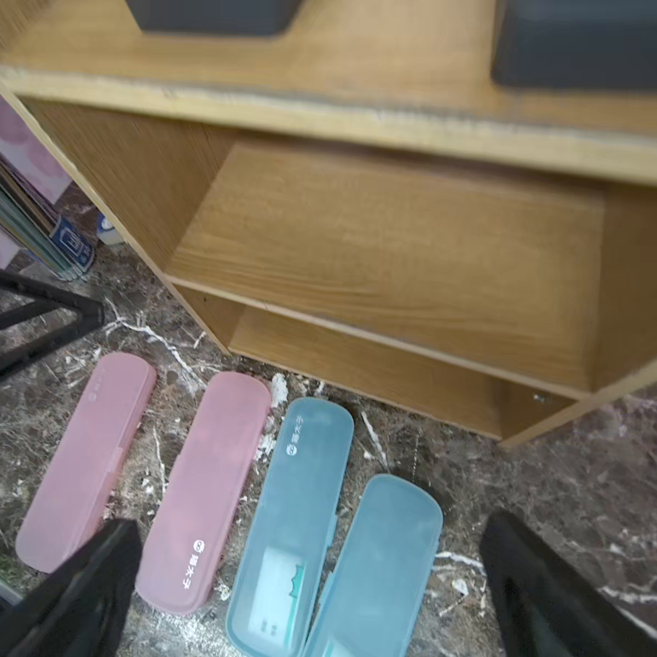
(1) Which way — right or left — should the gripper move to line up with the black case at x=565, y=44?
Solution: right
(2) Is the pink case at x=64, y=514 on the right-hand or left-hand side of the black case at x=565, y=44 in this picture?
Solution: left
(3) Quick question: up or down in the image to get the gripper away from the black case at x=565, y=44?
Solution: down
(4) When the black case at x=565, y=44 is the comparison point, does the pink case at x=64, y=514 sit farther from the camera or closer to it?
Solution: farther
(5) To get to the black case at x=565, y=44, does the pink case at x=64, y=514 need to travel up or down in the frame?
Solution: up
